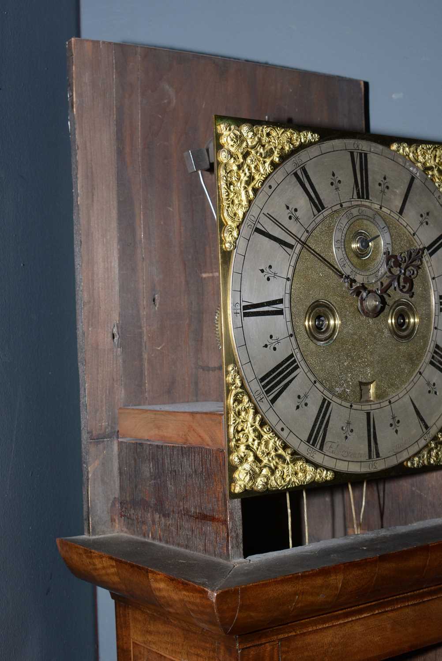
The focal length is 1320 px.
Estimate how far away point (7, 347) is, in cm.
106.5
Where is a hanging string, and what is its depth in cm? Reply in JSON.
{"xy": [305, 515], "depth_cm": 115.3}
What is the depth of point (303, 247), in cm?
101.5
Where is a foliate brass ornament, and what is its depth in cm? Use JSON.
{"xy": [261, 447], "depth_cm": 98.4}
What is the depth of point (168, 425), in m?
1.034
